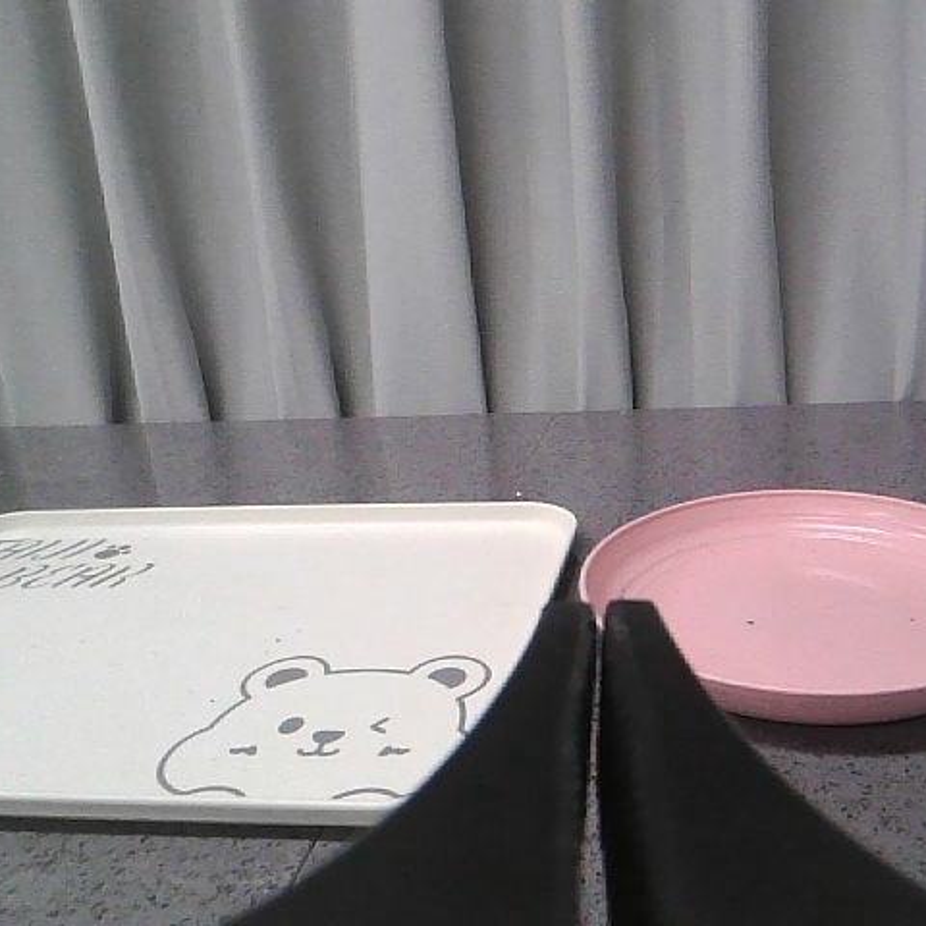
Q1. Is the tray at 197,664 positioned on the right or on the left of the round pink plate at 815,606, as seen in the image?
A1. left

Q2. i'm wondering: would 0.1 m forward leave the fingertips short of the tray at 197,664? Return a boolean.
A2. true

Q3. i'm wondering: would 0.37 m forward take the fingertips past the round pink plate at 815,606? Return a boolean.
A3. true

